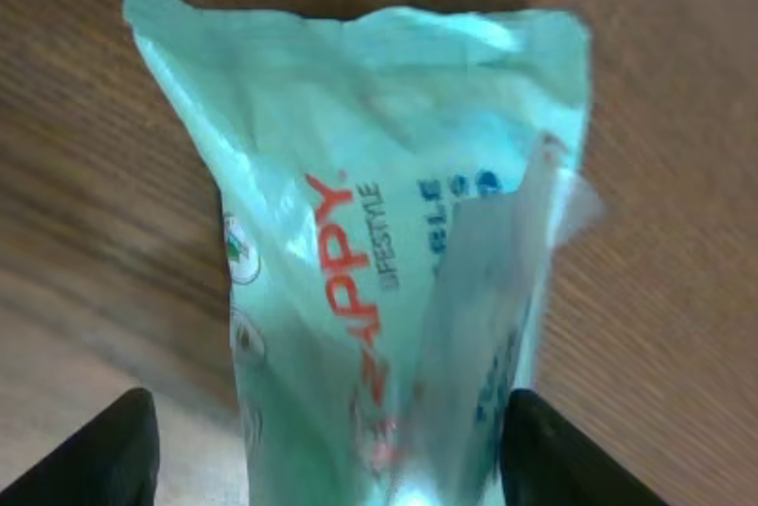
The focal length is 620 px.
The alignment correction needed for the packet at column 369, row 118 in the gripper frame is 0.8 centimetres to the right and 4.4 centimetres up.
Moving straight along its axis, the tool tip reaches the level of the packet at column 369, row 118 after 1.7 centimetres.
